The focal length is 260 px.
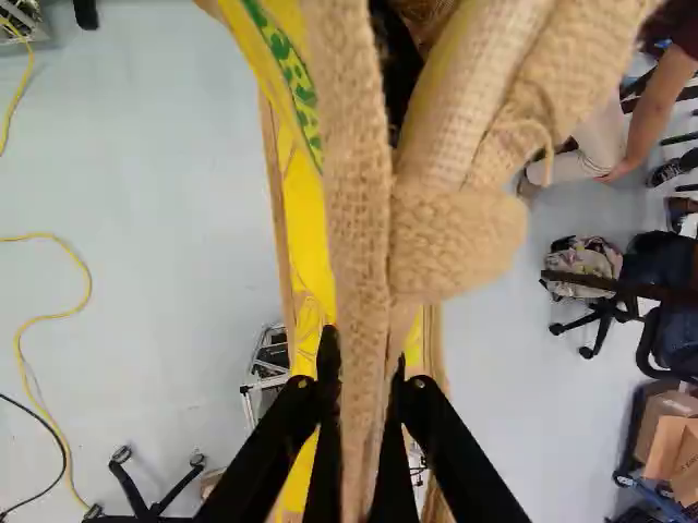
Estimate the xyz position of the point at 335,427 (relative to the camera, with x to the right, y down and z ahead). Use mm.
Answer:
(-10, 62, 104)

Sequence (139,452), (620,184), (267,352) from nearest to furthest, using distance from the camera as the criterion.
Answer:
(267,352) → (139,452) → (620,184)

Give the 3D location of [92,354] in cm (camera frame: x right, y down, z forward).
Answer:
(-114.9, 35.1, 109.5)

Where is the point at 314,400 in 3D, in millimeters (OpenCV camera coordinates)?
(-22, 61, 125)

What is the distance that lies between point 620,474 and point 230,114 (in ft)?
11.694

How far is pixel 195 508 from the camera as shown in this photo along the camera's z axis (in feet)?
4.144

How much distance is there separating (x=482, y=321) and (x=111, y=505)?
209.7 cm

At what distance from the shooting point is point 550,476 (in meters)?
1.833

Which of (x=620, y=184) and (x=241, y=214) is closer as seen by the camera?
(x=241, y=214)

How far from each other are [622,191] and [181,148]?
242.6 cm

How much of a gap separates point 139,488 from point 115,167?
1473 mm

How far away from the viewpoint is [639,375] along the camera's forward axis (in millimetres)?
1877

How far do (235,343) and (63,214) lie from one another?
0.846 metres

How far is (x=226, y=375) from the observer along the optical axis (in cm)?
123.3

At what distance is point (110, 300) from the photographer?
3.546ft

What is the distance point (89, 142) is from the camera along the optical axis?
3.213 ft

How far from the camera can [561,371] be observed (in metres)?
1.700

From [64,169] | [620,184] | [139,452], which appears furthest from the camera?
[620,184]

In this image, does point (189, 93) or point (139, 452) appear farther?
point (139, 452)

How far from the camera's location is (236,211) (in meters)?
1.137

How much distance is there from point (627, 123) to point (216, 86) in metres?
1.531

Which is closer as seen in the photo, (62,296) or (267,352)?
(267,352)

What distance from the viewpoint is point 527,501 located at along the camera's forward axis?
5.975 feet
